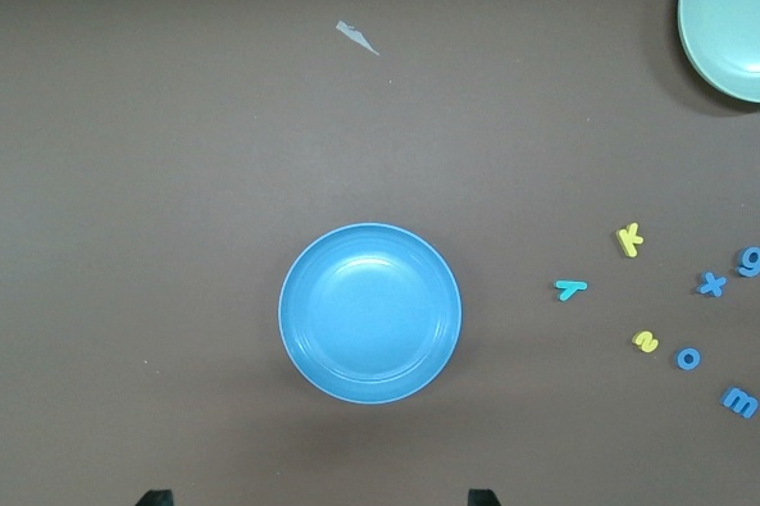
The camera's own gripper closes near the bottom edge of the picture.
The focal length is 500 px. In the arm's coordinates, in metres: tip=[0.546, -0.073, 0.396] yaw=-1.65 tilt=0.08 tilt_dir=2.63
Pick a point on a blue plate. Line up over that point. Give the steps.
Blue plate: pixel (371, 300)
Spot straight below the gripper: (356, 313)
Error right in the picture ~ 0.017 m
Error up in the picture ~ 0.014 m
Picture right, in the arm's axes = (cos(yaw), sin(yaw)) = (cos(-1.65), sin(-1.65)) = (-0.079, -0.997)
Picture up, in the arm's axes = (-sin(yaw), cos(yaw)) = (0.997, -0.079)
Move = error right * picture right + error up * picture up = 0.017 * (-0.079, -0.997) + 0.014 * (0.997, -0.079) = (0.013, -0.018) m
Target = tip + move = (0.546, -0.073) + (0.013, -0.018) = (0.559, -0.091) m
Length of the move = sqrt(0.013**2 + (-0.018)**2) = 0.022 m
Lined up before the move (within 0.02 m)? 0.022 >= 0.02, so no
